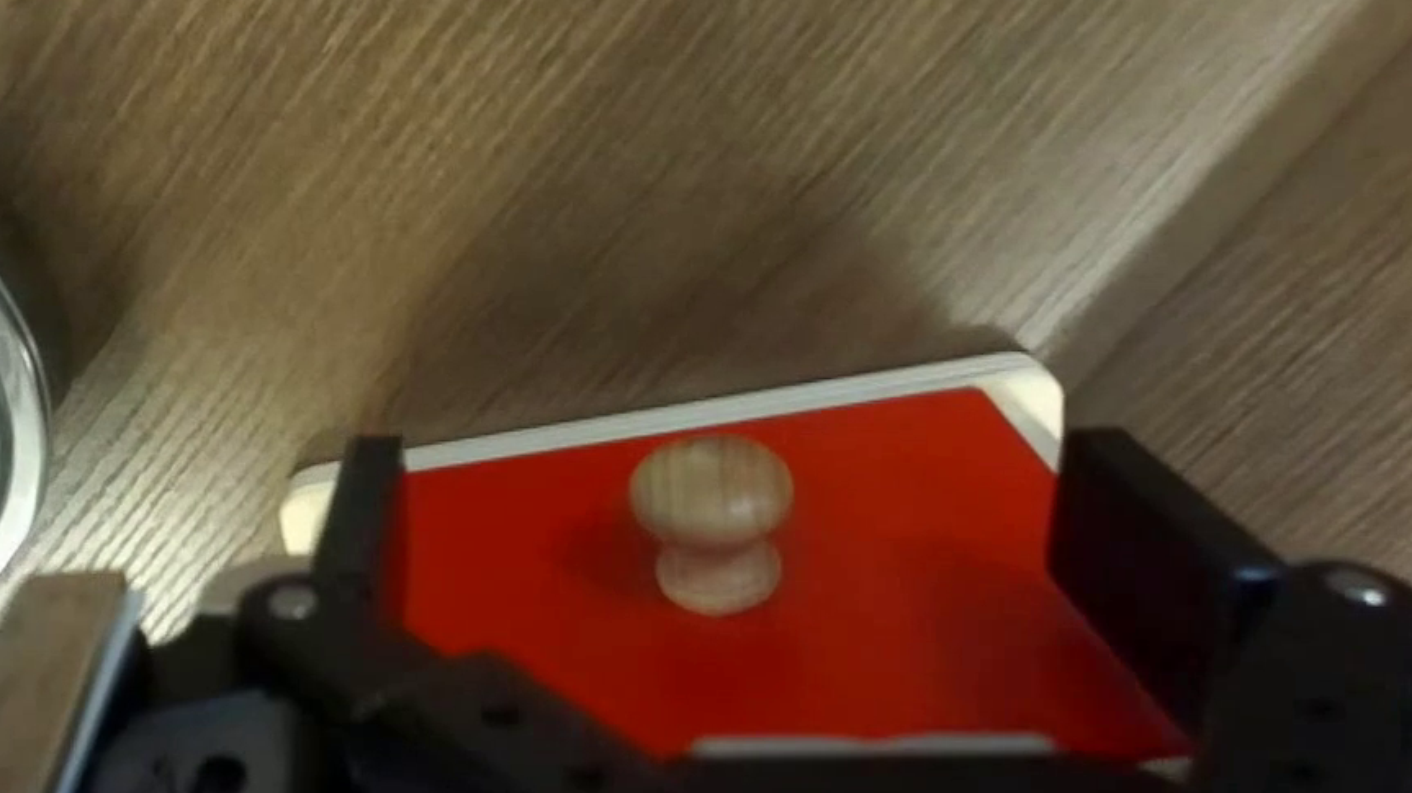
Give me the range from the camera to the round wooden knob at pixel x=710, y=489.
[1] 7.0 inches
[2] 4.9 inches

[1]

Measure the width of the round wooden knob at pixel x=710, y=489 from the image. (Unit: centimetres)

2.1 centimetres

